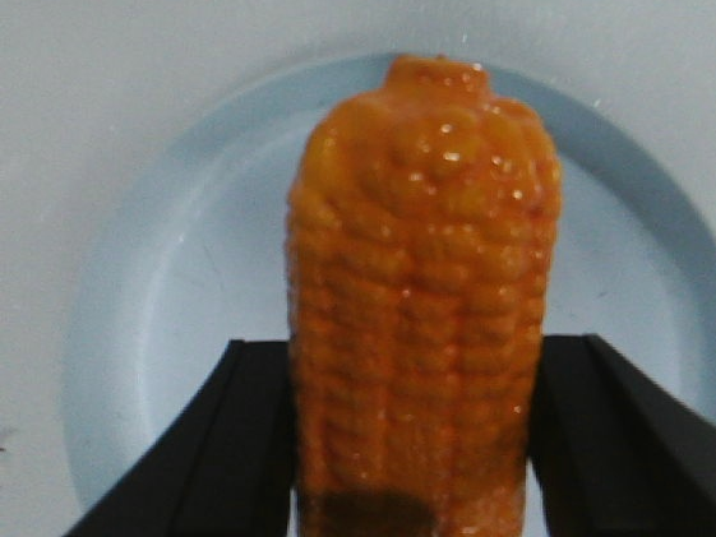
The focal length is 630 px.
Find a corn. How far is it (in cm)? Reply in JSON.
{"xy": [426, 202], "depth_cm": 8.6}
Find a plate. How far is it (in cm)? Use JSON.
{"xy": [183, 276], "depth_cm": 18.6}
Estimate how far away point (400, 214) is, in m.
0.087
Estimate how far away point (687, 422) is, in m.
0.084
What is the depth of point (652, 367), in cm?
18.2
